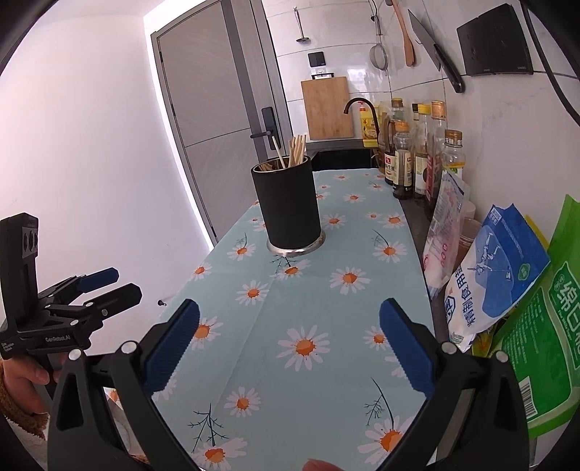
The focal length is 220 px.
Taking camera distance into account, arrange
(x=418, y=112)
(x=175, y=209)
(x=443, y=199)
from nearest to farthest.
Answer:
(x=443, y=199) < (x=418, y=112) < (x=175, y=209)

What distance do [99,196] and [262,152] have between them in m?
1.098

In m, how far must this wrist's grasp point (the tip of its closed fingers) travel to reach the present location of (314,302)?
0.192

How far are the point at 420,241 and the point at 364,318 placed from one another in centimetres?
20.8

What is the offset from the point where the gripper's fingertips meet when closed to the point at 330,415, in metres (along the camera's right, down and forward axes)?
(0.042, 0.142, 0.042)

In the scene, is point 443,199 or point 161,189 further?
point 161,189

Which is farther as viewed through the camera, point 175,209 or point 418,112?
point 175,209

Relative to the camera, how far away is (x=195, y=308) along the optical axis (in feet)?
0.341

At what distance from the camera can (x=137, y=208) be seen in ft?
4.112

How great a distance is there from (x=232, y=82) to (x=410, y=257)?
1413 mm

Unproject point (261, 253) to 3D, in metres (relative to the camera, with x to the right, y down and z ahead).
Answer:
(-0.054, 0.026, 0.441)

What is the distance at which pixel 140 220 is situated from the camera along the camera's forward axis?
4.202ft

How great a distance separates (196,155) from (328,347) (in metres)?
1.650

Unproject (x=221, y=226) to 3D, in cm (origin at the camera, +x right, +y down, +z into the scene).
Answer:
(-57.1, -11.9, 183.3)

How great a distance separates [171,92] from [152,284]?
4.713 ft

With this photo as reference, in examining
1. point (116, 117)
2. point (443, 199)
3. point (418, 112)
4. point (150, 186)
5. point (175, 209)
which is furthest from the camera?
point (175, 209)

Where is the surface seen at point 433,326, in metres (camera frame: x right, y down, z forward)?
(0.185, 0.110, 0.223)

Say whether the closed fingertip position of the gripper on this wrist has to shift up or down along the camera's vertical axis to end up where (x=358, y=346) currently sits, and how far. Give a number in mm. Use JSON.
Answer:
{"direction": "down", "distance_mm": 91}

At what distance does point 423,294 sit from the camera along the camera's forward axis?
10.57 inches

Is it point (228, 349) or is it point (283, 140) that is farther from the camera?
point (283, 140)

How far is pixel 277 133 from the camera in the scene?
1.255m

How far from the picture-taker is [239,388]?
21.4 centimetres

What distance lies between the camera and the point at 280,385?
0.212 meters

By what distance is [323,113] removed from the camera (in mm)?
1081

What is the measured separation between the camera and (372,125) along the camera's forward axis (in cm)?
99.7

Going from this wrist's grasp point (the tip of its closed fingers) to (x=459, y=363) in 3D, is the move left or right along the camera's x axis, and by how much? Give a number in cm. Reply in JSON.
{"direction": "right", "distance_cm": 5.9}

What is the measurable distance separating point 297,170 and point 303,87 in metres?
0.997
